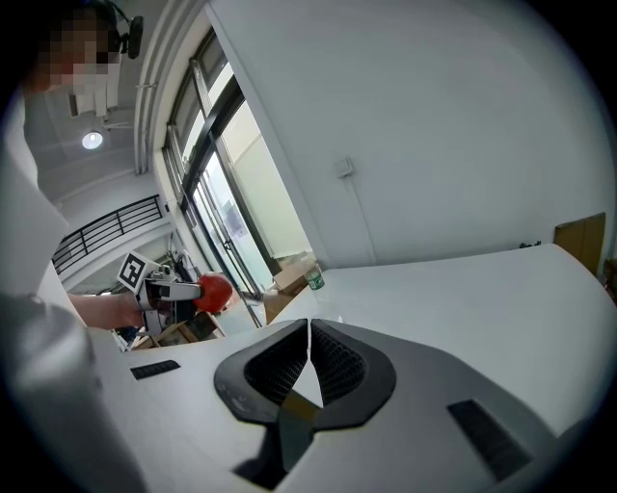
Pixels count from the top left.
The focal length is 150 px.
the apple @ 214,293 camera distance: 9.0 inches.
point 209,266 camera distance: 113.7 inches.
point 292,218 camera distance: 48.3 inches.
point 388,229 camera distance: 25.0 inches.
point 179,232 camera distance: 99.5 inches.
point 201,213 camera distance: 87.2 inches.
